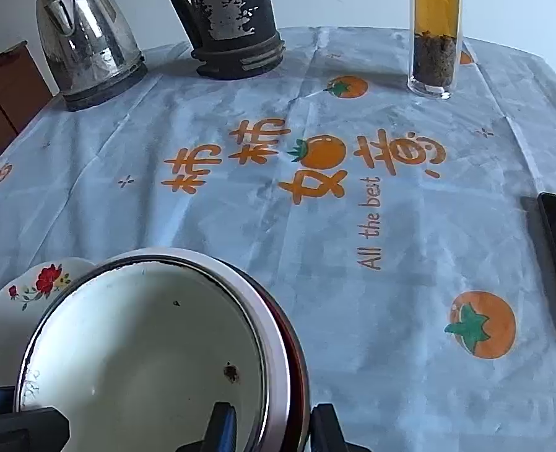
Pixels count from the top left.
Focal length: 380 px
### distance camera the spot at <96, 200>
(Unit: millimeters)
389 mm

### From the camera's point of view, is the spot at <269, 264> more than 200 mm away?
yes

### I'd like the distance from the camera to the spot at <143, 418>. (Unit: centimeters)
15.2 cm

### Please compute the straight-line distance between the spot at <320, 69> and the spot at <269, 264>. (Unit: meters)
0.352 m

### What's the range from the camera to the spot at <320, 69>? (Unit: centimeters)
52.0 cm

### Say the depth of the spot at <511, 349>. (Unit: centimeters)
21.9 cm

